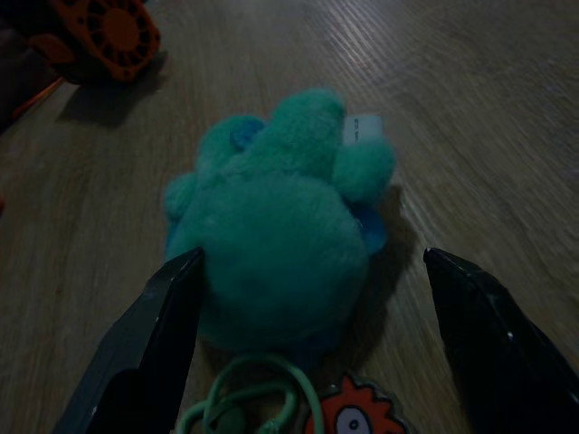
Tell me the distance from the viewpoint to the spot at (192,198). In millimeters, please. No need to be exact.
Maybe 127 mm.

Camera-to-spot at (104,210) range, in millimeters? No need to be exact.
226 mm, roughly.

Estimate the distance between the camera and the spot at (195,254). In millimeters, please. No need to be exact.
I'd estimate 102 mm.

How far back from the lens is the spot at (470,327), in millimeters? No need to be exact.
It's about 84 mm away.

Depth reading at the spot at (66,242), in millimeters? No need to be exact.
Roughly 222 mm from the viewpoint.

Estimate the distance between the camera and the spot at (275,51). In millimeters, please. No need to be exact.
It's about 258 mm away.

